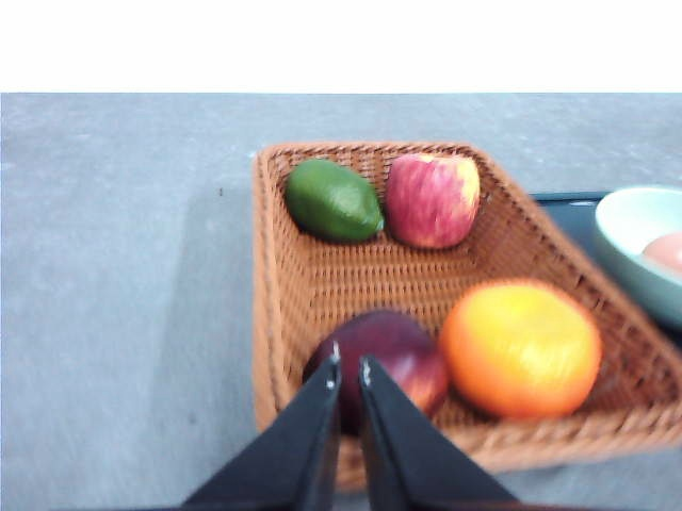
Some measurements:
With only the camera's flash as light, would the apple at (432,191) receive less flash light than the orange at (519,343)?
yes
A list sorted from nearest to farthest from the camera puts the orange at (519,343) before the green fruit at (333,202). Is that order wrong or correct?
correct
Would pushing the green fruit at (333,202) away from the orange at (519,343) send it rightward in this image?
no
If this photo were mirrored by mistake, on which side of the orange at (519,343) would the green fruit at (333,202) appear, right or left?
right
In top-left-origin pixel coordinates, would checking whether the y of the orange at (519,343) is below the y of the apple at (432,191) numerically return true?
no
